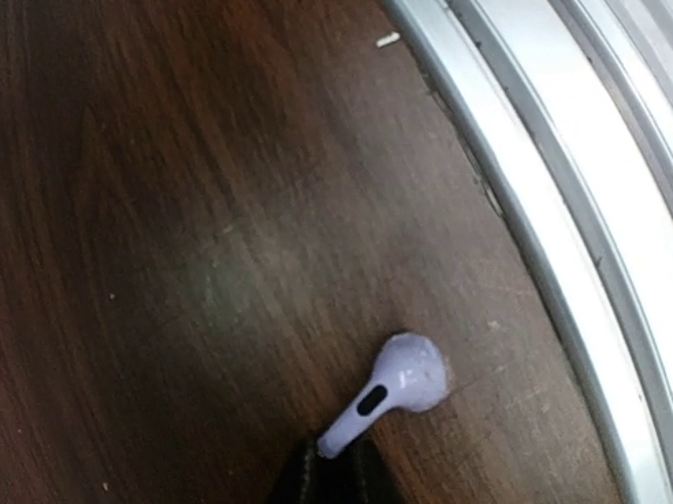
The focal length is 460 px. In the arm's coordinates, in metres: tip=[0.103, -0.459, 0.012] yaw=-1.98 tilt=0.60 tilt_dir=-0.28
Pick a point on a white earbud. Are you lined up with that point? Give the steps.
White earbud: at (408, 379)
Where the gripper would land if it went straight down: (335, 459)
Offset right in the image ≈ 0.015 m
Offset up in the image ≈ 0.020 m
Image right, in the arm's axes = (cos(yaw), sin(yaw)) = (cos(-1.98), sin(-1.98)) = (-0.398, -0.917)
Image up, in the arm's axes = (-sin(yaw), cos(yaw)) = (0.917, -0.398)
Move = offset right × image right + offset up × image up = 0.015 × (-0.398, -0.917) + 0.020 × (0.917, -0.398) = (0.012, -0.022) m
New position = tip + move = (0.103, -0.459) + (0.012, -0.022) = (0.115, -0.481) m
Length of the move = √(0.012² + (-0.022)²) = 0.025 m
Lined up (within 0.02 m)? 0.025 ≥ 0.02, so no
